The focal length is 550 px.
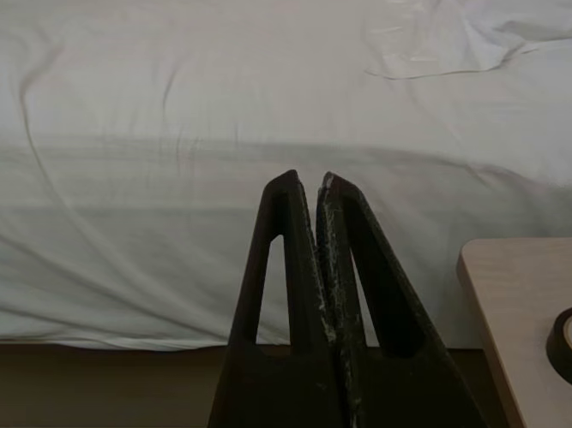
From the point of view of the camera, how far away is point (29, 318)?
21.41 inches

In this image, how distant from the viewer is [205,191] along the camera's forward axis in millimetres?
460

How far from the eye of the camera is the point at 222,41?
526 millimetres

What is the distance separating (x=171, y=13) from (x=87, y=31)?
3.60 inches

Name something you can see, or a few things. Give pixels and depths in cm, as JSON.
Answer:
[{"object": "nightstand", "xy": [548, 418], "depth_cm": 31.2}]

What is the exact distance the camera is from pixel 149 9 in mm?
598

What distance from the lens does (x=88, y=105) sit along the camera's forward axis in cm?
46.4

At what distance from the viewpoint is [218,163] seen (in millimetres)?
451

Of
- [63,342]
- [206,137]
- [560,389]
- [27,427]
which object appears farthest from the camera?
[27,427]

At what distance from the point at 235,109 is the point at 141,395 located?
0.49 m

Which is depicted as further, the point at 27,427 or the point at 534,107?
the point at 27,427

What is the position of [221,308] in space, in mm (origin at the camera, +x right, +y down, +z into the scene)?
(-63, 90, 529)

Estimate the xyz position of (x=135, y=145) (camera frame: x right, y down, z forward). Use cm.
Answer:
(-12.5, -5.7, 45.1)

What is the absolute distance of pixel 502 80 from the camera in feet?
1.55

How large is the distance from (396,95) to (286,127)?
3.89 inches

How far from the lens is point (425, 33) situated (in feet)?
1.69

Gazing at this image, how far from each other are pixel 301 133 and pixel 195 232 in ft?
0.41

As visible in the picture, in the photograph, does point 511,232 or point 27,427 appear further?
point 27,427
